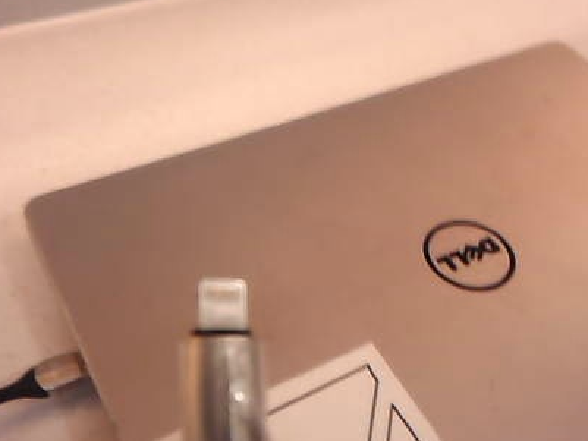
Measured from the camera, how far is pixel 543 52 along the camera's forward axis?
0.403m

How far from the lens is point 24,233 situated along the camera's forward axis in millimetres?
307

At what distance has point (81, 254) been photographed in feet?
0.899

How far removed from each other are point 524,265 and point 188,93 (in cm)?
20.9

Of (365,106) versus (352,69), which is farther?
(352,69)

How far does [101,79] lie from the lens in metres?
0.387

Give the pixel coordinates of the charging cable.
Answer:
(219, 410)

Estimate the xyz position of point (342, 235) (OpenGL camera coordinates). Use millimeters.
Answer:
(21, -6, -292)

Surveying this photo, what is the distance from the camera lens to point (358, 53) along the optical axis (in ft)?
1.395

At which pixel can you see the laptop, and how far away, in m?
(406, 336), 0.258 m

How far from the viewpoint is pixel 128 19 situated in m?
0.430

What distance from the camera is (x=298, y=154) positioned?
1.068 ft

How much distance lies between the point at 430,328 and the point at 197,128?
0.576ft

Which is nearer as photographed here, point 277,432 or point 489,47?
point 277,432

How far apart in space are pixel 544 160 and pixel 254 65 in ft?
0.584

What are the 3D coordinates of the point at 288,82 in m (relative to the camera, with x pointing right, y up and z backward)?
(-0.003, 0.081, -0.400)

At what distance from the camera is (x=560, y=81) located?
1.259ft

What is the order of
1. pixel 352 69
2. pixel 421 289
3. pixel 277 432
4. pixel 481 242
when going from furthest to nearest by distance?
pixel 352 69 → pixel 481 242 → pixel 421 289 → pixel 277 432

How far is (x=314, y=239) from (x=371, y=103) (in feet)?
0.339
